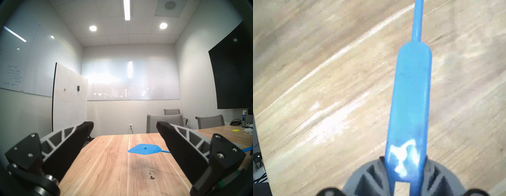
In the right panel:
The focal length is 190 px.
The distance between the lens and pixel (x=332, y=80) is 278 mm.
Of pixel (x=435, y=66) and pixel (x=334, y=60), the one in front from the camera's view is pixel (x=435, y=66).
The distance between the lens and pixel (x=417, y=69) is 121 mm.
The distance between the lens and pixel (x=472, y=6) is 251 mm.
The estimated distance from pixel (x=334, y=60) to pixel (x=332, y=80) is 31 mm.
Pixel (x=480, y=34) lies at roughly 236 mm from the camera.
